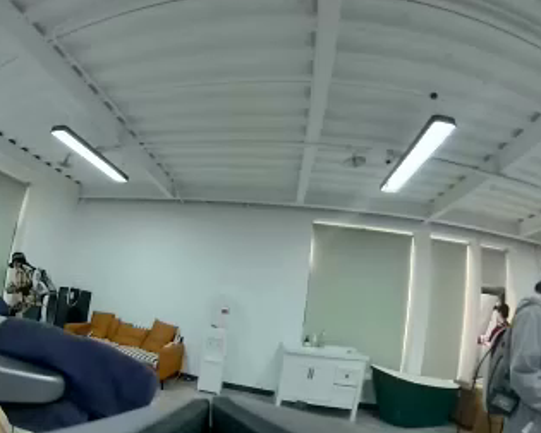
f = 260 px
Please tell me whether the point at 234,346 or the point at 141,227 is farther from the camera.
point at 141,227
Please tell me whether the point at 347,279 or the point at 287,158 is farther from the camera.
point at 347,279
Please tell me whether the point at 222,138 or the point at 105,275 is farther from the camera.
point at 105,275
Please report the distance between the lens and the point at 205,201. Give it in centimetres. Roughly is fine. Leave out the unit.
391
